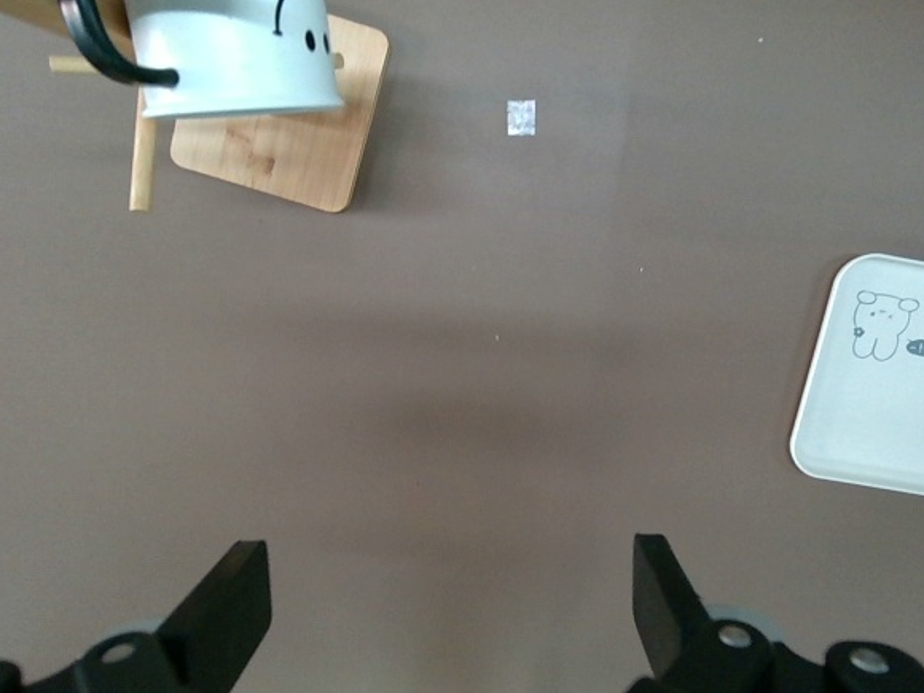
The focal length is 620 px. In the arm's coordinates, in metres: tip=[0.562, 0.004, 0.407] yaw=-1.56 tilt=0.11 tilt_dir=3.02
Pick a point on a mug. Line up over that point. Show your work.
Mug: pixel (220, 24)
Where the gripper would land: (489, 296)
Gap right in the image ≈ -0.104 m
Gap up in the image ≈ 0.165 m
Image right, in the arm's axes = (cos(yaw), sin(yaw)) = (cos(-1.56), sin(-1.56)) = (0.011, -1.000)
Image up, in the arm's axes = (-sin(yaw), cos(yaw)) = (1.000, 0.011)
Move = gap right × image right + gap up × image up = -0.104 × (0.011, -1.000) + 0.165 × (1.000, 0.011) = (0.164, 0.106) m
New position = tip + move = (0.562, 0.004) + (0.164, 0.106) = (0.726, 0.110) m
Distance to move = √(0.164² + 0.106²) = 0.195 m
Already lined up (within 0.02 m)? 0.195 ≥ 0.02, so no
